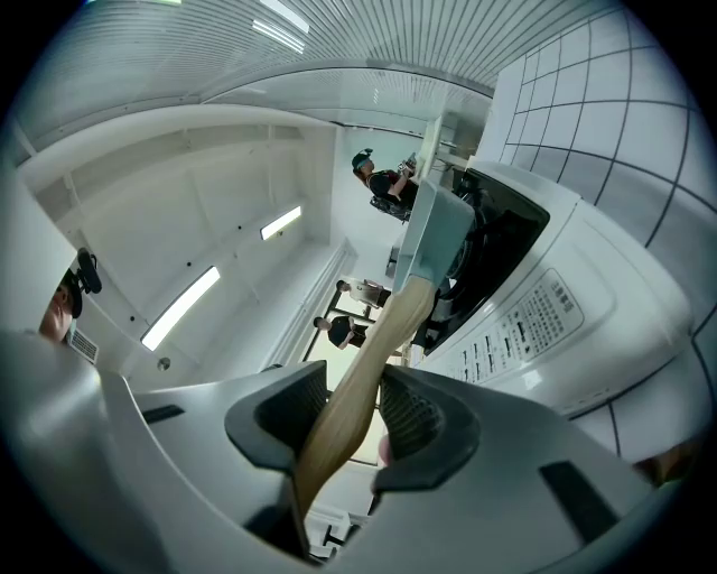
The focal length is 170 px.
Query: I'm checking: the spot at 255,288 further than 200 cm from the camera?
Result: yes
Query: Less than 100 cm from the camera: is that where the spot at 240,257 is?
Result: no
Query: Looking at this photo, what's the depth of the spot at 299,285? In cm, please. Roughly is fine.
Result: 383 cm
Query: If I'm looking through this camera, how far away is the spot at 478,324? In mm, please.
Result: 127 mm
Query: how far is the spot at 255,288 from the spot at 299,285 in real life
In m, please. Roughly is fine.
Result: 0.99 m
